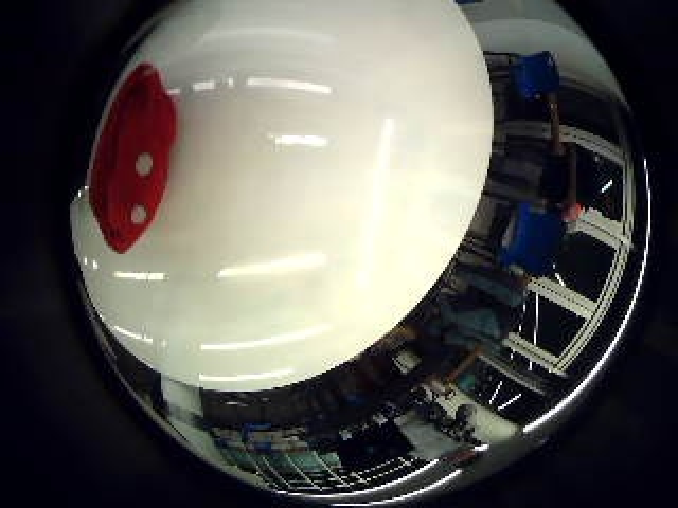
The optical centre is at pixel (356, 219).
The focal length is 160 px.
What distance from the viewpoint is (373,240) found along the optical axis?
17.2cm

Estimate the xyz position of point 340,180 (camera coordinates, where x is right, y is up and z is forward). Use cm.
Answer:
(-1.5, 3.0, 13.4)

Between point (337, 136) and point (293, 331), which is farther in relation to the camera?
point (293, 331)

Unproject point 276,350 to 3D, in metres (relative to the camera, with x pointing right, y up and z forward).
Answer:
(-0.103, -0.170, 0.146)

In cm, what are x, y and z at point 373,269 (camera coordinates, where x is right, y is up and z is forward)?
(1.9, -6.5, 18.6)

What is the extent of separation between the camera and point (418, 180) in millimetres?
183

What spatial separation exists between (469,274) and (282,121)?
1.38m

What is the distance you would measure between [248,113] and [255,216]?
0.250ft

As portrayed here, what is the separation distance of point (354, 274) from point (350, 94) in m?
0.18

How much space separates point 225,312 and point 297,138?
17.1 centimetres

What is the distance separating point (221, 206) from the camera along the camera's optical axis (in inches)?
3.62

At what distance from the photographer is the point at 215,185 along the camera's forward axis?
86mm

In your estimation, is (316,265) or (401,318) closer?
(316,265)

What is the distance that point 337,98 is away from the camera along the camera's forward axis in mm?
112

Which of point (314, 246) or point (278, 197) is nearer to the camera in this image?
point (278, 197)

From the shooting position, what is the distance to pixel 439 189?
0.21 meters

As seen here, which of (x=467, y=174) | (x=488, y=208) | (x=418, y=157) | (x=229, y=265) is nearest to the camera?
(x=229, y=265)

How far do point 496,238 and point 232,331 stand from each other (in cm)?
252.5

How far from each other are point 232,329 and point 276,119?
202mm

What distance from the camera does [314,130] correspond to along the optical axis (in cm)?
11.2

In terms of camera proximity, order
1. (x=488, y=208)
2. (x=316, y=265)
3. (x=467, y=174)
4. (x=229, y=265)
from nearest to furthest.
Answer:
(x=229, y=265) < (x=316, y=265) < (x=467, y=174) < (x=488, y=208)

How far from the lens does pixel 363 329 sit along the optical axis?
0.21 m

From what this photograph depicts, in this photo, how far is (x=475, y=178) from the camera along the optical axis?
269 millimetres
